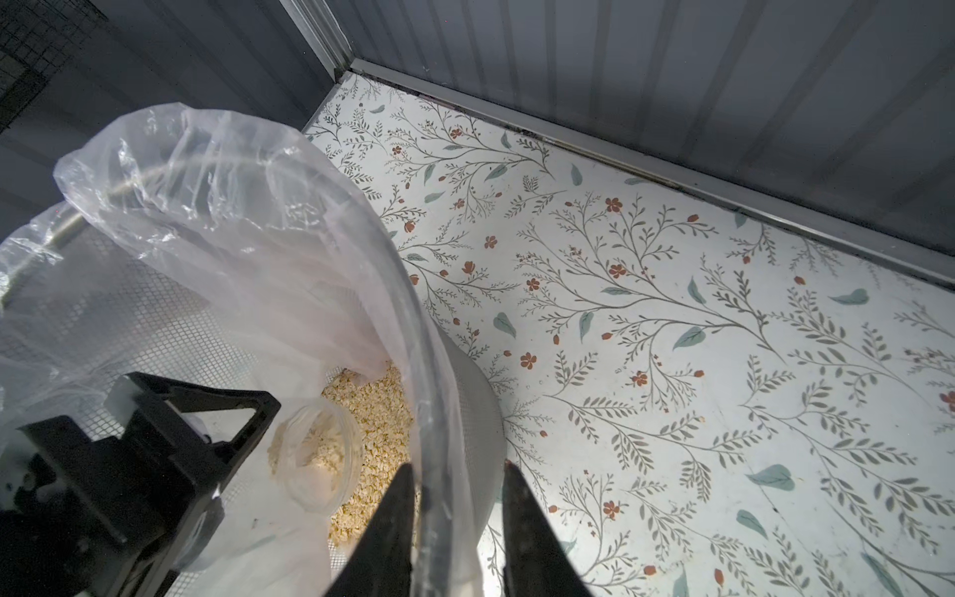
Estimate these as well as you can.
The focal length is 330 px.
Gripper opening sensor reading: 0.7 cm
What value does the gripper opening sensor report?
The gripper opening sensor reports 0.7 cm.

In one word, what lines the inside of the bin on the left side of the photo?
Plastic

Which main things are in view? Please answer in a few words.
Lined bin, tan granules, clear container, black grippers, floral surface, grey ribbed walls.

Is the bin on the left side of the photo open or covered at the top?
The bin is open at the top.

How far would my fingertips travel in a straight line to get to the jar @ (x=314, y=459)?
about 0.300 metres

